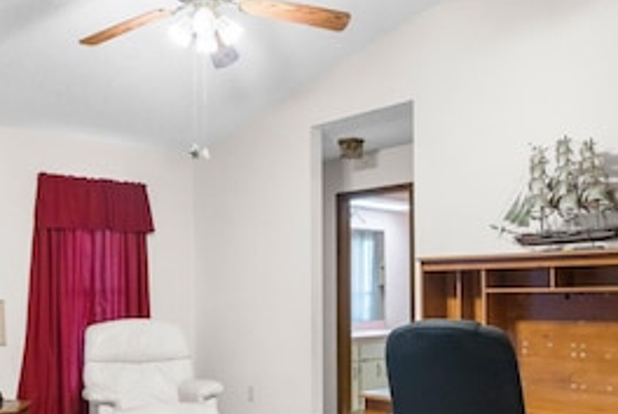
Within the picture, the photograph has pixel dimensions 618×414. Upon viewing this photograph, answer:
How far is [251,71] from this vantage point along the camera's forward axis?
488cm

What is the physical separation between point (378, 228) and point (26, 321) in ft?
13.8

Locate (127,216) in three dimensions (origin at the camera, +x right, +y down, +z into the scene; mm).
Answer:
(-1443, 82, 5711)

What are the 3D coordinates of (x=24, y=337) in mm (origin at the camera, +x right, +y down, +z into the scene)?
(-2074, 955, 5133)

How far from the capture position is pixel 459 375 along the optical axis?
269 centimetres

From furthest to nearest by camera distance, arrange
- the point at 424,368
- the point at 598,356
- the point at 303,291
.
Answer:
the point at 303,291 > the point at 598,356 > the point at 424,368

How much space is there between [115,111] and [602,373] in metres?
3.48

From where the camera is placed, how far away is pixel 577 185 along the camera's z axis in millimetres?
3626

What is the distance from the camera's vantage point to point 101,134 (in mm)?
5553

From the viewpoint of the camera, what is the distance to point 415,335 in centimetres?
277

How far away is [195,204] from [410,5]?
2.70 meters

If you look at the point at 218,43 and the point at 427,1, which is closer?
the point at 218,43

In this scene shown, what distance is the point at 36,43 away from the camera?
161 inches

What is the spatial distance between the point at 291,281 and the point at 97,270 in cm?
153

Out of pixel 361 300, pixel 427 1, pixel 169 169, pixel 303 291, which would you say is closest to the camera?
pixel 427 1

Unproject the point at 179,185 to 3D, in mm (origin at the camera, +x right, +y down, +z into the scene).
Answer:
(-1116, -167, 6191)

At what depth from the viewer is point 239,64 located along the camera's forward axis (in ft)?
15.5

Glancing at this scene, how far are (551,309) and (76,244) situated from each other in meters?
3.42

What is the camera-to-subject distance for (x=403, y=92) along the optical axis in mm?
4591

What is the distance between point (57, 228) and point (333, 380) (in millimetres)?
2700

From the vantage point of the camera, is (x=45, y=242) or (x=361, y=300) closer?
(x=45, y=242)

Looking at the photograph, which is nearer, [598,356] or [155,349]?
[598,356]

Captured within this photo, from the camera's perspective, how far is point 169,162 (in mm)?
6148
